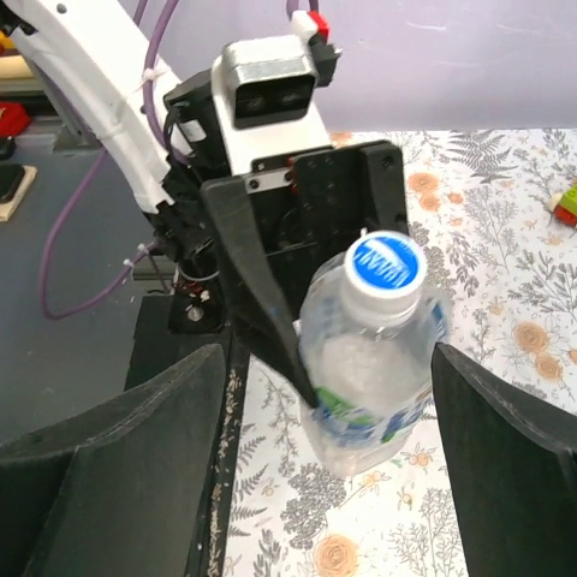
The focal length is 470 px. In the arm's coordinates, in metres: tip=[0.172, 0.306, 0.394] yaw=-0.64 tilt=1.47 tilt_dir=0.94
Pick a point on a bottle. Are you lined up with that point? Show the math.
Bottle: pixel (373, 325)
Going straight down, the gripper lands at: (337, 452)
Gap right in the image ≈ 0.015 m
Gap up in the image ≈ 0.021 m
Image right, in the arm's axes = (cos(yaw), sin(yaw)) = (cos(-0.64), sin(-0.64)) = (0.802, -0.597)
Image up, in the arm's axes = (-sin(yaw), cos(yaw)) = (0.597, 0.802)
Move = gap right * image right + gap up * image up = 0.015 * (0.802, -0.597) + 0.021 * (0.597, 0.802) = (0.025, 0.008) m
Target = tip + move = (0.172, 0.306) + (0.025, 0.008) = (0.197, 0.314) m
Length of the move = sqrt(0.025^2 + 0.008^2) = 0.026 m
Lined up (within 0.02 m)? 0.026 >= 0.02, so no
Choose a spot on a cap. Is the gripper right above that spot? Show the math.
Cap: pixel (384, 277)
Going straight down, the gripper lands at: (337, 452)
Gap right in the image ≈ 0.019 m
Gap up in the image ≈ 0.029 m
Image right, in the arm's axes = (cos(yaw), sin(yaw)) = (cos(-0.64), sin(-0.64)) = (0.802, -0.597)
Image up, in the arm's axes = (-sin(yaw), cos(yaw)) = (0.597, 0.802)
Move = gap right * image right + gap up * image up = 0.019 * (0.802, -0.597) + 0.029 * (0.597, 0.802) = (0.033, 0.012) m
Target = tip + move = (0.172, 0.306) + (0.033, 0.012) = (0.205, 0.318) m
Length of the move = sqrt(0.033^2 + 0.012^2) = 0.035 m
Lined up (within 0.02 m)? 0.035 >= 0.02, so no
